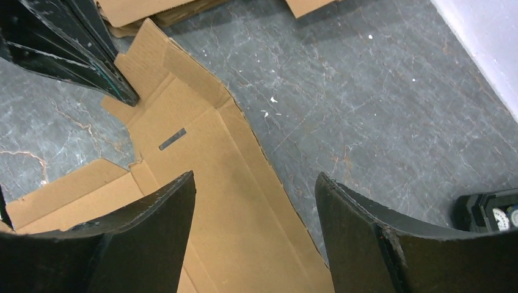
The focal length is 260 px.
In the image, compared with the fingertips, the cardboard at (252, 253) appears lower.
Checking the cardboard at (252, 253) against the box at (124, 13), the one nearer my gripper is the cardboard.
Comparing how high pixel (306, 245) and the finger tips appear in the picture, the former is lower.
